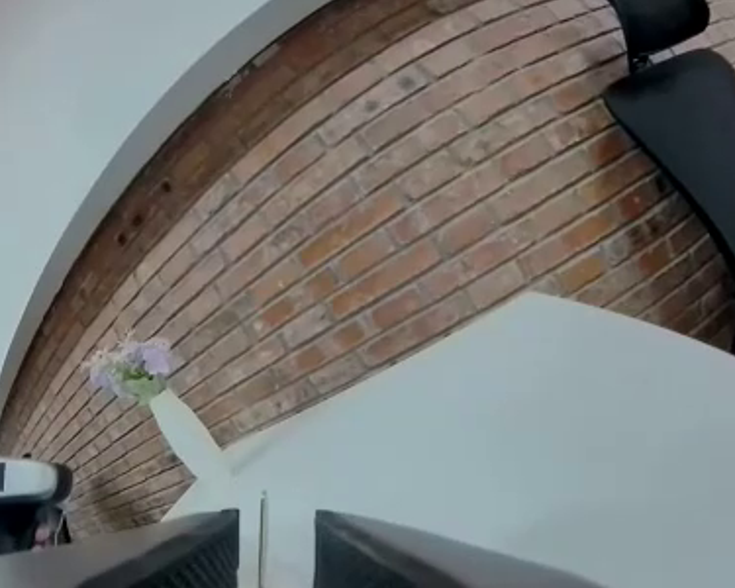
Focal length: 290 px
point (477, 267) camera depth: 23.7 in
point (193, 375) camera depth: 25.7 in
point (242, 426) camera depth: 26.0 in
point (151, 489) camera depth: 27.3 in
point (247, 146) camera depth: 23.6 in
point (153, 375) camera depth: 15.9 in
